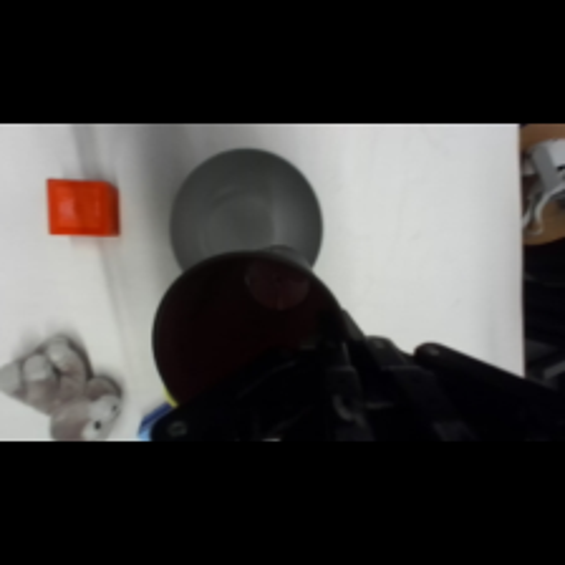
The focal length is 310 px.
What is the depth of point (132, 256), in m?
0.371
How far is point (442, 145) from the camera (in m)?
0.459
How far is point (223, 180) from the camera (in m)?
0.362
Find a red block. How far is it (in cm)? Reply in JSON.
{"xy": [89, 208], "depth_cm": 31.3}
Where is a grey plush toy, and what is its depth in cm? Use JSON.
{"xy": [56, 382], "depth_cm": 31.8}
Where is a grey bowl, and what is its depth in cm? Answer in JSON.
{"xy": [243, 198], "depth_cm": 39.1}
